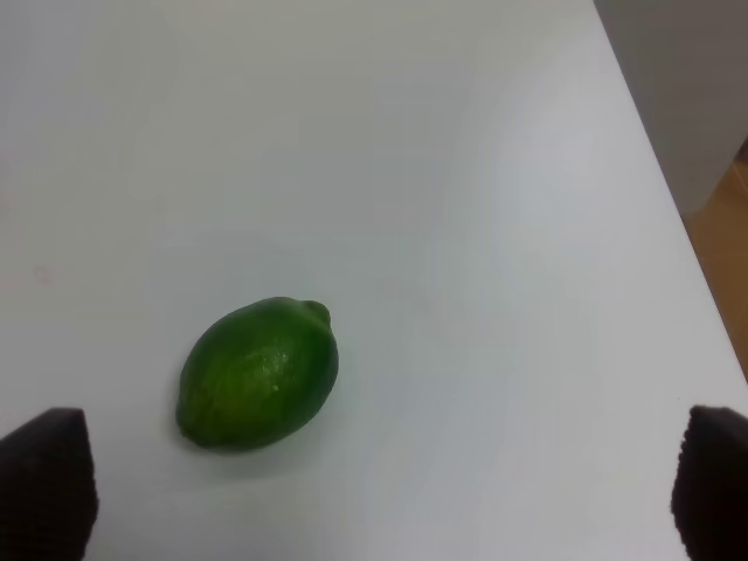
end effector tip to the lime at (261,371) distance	22.2 cm
